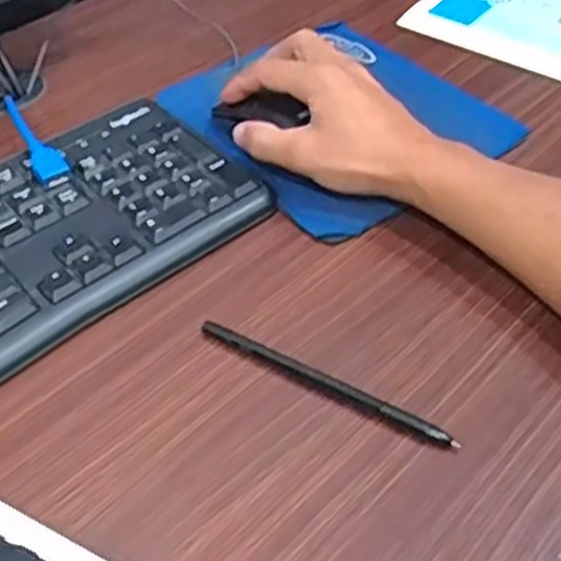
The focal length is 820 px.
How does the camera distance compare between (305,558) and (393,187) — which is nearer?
(305,558)

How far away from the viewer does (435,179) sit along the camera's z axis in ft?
1.443

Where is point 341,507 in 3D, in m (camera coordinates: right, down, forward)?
(0.026, 0.095, 0.362)

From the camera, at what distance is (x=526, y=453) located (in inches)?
14.75

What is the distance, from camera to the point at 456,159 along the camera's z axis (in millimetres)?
443

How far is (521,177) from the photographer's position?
1.390ft

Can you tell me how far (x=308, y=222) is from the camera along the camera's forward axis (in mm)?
489

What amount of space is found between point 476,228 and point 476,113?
15.5cm

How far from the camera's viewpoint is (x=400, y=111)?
0.476m

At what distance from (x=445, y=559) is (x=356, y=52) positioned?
0.404 meters

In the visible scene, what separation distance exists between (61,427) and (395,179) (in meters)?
0.215

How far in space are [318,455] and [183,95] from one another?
11.84 inches

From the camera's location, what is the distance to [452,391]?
0.397 metres

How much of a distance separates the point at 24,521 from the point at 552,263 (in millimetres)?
266

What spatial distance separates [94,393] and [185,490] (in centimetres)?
7.3

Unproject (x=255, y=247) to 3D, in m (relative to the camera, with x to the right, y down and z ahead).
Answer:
(-0.014, -0.020, 0.483)

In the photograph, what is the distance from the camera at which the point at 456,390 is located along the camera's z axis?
398 millimetres

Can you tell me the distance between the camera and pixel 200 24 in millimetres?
656

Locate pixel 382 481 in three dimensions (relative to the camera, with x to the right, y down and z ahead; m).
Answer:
(0.045, 0.086, 0.369)
